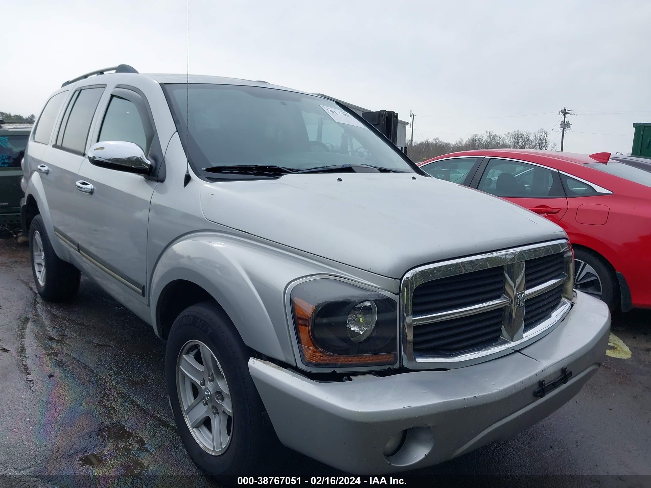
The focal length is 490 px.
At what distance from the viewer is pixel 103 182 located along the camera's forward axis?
9.82 feet

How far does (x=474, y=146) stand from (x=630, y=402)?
38325 mm

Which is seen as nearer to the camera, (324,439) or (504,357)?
(324,439)

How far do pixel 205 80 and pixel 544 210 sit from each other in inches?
128

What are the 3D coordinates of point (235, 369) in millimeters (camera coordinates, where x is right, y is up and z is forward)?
(-345, -482, 1870)

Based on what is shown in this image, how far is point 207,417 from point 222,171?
46.0 inches

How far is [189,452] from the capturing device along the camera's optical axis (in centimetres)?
225

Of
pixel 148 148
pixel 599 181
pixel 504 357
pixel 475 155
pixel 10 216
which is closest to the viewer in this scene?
pixel 504 357

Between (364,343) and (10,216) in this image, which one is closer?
(364,343)

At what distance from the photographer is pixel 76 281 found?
4.43 meters

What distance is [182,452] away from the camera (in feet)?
8.11

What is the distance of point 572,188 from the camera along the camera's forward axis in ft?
14.8

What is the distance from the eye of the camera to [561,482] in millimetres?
2363

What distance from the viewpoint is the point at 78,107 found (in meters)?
3.82

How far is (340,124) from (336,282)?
1.87 meters

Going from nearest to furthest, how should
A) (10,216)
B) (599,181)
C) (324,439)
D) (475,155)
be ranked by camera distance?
(324,439)
(599,181)
(475,155)
(10,216)

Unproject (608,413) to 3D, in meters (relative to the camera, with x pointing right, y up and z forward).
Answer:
(1.77, -1.06, 3.05)

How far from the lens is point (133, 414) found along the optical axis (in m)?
2.78

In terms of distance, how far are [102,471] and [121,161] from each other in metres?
1.50

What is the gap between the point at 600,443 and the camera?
2.71 m

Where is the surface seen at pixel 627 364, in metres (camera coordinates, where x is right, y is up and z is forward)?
(2.32, -0.93, 3.75)

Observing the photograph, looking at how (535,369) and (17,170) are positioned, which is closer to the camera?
(535,369)

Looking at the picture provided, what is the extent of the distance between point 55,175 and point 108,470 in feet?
7.94
